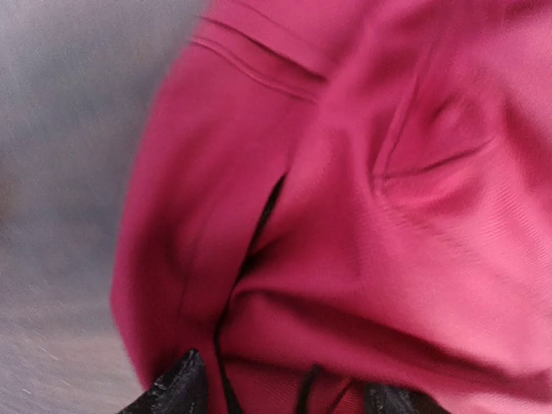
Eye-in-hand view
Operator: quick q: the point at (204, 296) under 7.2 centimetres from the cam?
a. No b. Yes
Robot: a.
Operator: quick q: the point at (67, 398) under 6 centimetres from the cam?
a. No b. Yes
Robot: a.
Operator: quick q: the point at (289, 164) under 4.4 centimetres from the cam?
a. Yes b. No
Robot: b.
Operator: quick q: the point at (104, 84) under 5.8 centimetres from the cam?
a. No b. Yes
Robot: a.
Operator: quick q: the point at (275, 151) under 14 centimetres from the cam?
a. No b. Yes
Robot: b.
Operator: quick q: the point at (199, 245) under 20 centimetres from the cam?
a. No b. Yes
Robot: b.
